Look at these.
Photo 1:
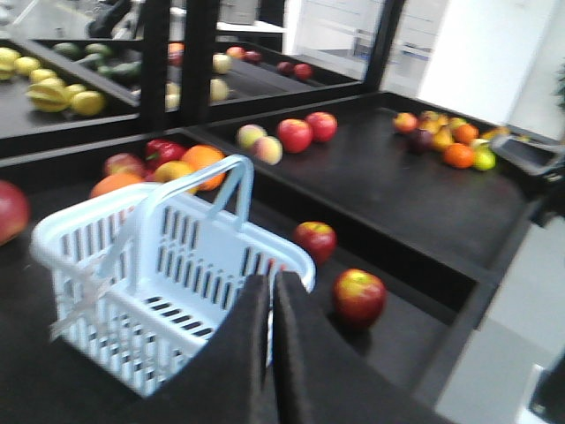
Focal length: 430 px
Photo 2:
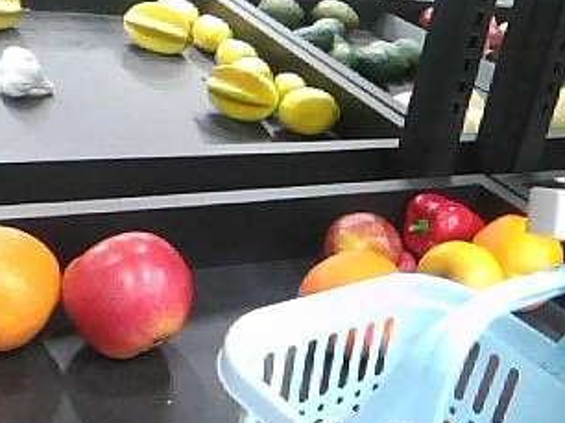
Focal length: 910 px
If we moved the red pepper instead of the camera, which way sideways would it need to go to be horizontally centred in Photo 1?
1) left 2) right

2) right

